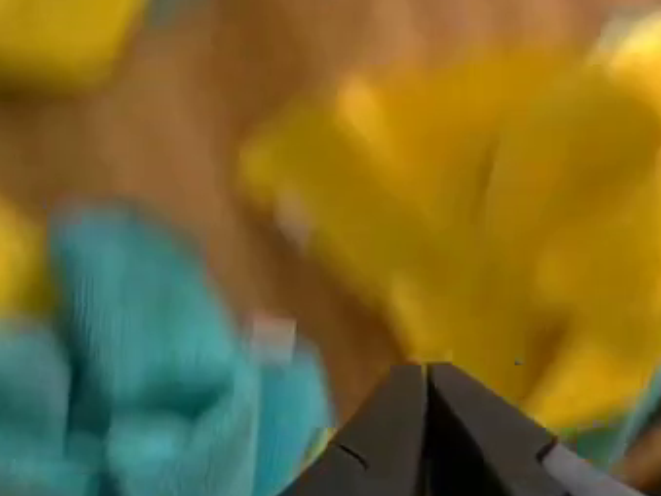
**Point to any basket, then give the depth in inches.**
Not in view.

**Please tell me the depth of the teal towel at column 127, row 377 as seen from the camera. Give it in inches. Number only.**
9.2

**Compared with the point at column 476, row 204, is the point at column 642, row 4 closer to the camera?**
Nope.

